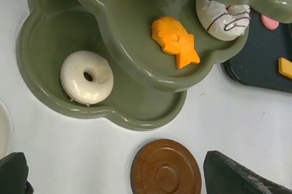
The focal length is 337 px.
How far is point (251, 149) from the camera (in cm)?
55.4
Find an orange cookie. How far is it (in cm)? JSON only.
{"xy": [176, 40], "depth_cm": 33.7}
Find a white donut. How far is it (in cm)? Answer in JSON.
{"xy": [86, 77], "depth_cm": 42.6}
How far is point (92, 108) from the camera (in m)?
0.424
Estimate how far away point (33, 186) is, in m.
0.379
